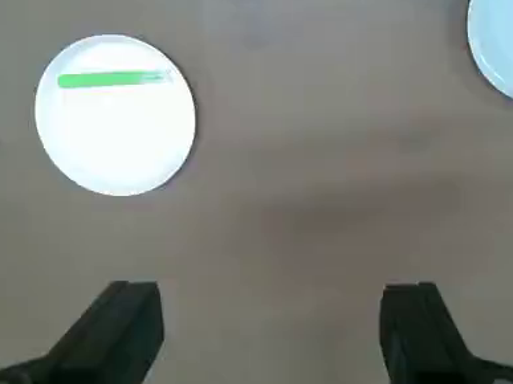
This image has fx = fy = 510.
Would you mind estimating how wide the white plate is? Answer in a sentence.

Edge to edge, the white plate spans 190 mm.

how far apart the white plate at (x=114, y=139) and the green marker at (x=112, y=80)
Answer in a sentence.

The distance from the white plate to the green marker is 69 mm.

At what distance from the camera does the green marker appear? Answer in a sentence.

The camera sees the green marker at a depth of 583 mm.

